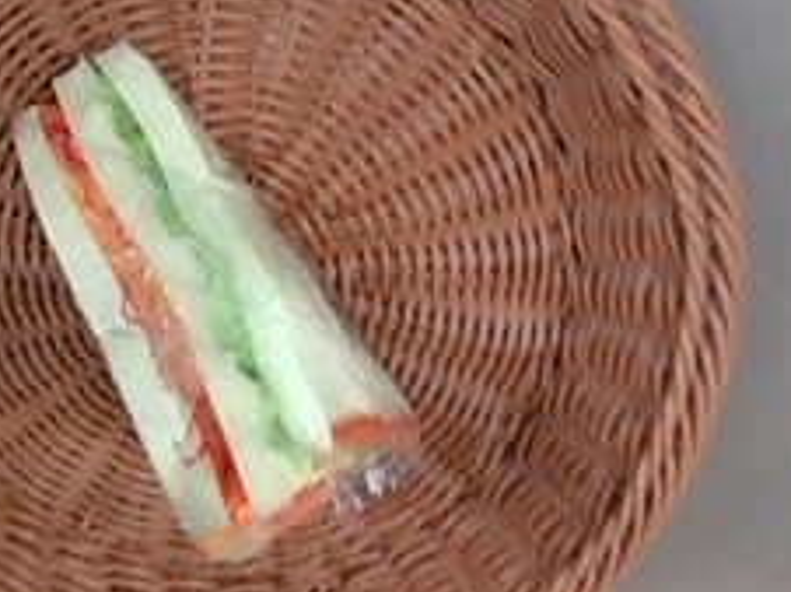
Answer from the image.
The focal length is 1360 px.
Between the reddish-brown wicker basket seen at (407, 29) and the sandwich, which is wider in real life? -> The reddish-brown wicker basket
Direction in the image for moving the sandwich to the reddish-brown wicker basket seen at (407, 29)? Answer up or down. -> Up
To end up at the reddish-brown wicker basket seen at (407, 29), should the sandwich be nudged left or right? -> Right
